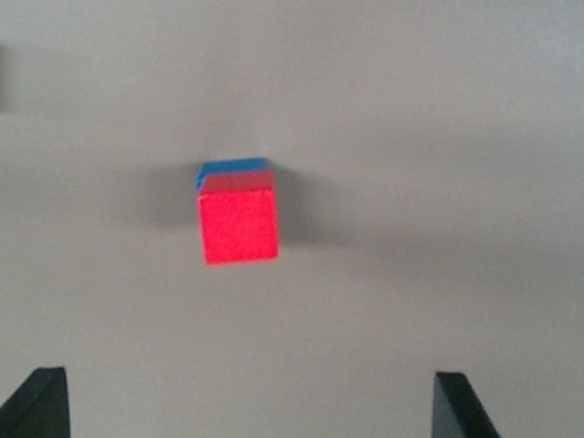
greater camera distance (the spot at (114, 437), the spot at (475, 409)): the spot at (114, 437)
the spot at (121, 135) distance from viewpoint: 19 inches
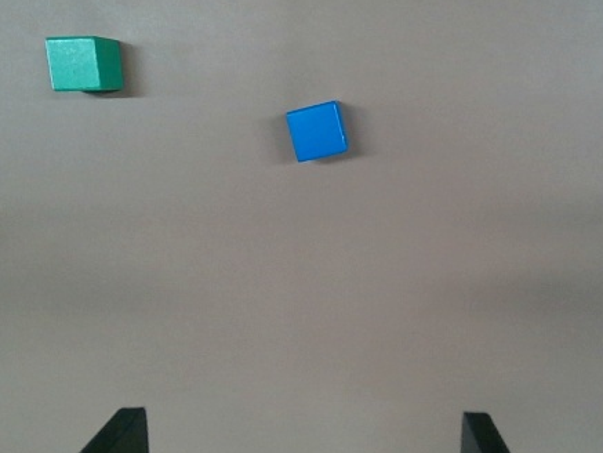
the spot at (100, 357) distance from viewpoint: 26 inches
